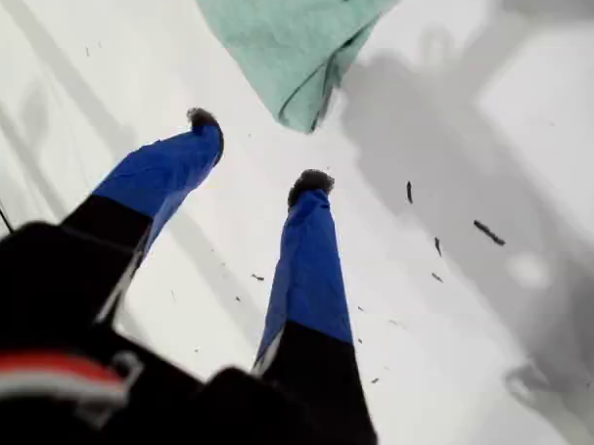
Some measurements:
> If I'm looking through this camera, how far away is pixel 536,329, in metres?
0.202
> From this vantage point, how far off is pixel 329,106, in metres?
0.223
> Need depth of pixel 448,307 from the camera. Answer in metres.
0.223
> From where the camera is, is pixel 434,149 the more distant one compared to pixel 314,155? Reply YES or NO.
NO
